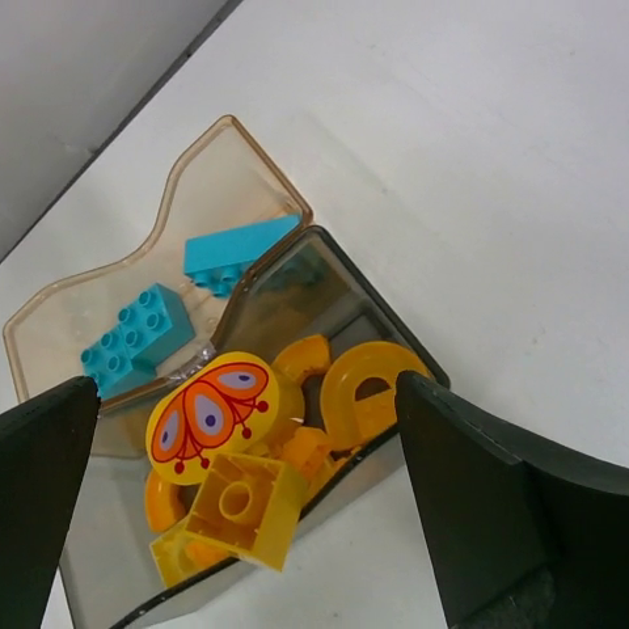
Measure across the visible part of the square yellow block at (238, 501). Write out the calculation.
True size ≈ 3.5 cm
Opposite edges: (200, 488), (296, 521)
Apparent size = √((296 - 200)² + (521 - 488)²) = 102 px
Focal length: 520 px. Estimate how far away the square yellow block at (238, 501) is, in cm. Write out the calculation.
Depth = focal length × true size / apparent size = 520 × 3.5 / 102 = 17.8 cm
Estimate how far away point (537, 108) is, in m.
0.232
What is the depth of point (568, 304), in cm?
20.0
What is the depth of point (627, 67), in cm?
21.8
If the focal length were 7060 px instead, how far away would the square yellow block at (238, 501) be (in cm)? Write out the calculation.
Depth = focal length × true size / apparent size = 7060 × 3.5 / 102 = 242.3 cm
